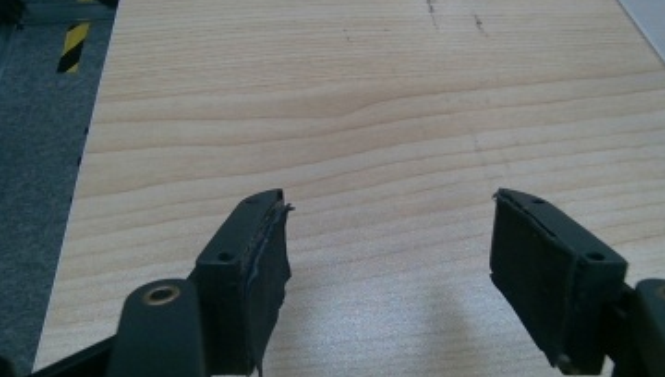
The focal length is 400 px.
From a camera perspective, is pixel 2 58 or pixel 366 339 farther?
pixel 2 58

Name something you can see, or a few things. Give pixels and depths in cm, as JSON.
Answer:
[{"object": "yellow-and-black striped marker", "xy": [74, 47], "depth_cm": 105.1}]

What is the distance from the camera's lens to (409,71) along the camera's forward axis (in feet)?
0.576

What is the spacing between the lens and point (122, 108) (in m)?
0.167

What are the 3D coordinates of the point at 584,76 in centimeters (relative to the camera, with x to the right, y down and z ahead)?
(11.1, -4.9, 17.2)

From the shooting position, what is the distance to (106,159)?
153 mm

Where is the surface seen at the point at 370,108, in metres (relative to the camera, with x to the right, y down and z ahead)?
(0.016, -0.033, 0.165)

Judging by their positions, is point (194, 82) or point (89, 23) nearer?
point (194, 82)

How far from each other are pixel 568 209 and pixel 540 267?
0.247 ft

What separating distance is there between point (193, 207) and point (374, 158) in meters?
0.068

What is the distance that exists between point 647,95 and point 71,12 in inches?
53.11

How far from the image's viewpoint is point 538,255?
0.078 metres

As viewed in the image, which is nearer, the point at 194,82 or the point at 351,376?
the point at 351,376

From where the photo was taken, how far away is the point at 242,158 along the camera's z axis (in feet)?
0.502

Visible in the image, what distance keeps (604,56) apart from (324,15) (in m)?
0.132

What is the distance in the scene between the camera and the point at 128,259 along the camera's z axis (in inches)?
5.21

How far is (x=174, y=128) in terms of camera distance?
0.161 meters

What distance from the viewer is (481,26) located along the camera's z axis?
0.190 metres
